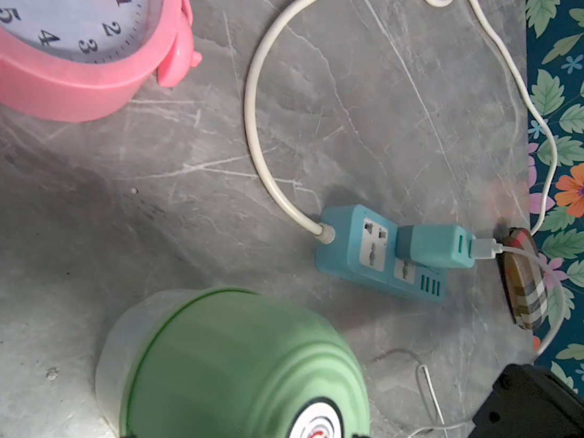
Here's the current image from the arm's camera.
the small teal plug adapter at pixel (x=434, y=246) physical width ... 32 millimeters
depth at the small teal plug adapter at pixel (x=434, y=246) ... 274 millimeters
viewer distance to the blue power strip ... 266 millimeters
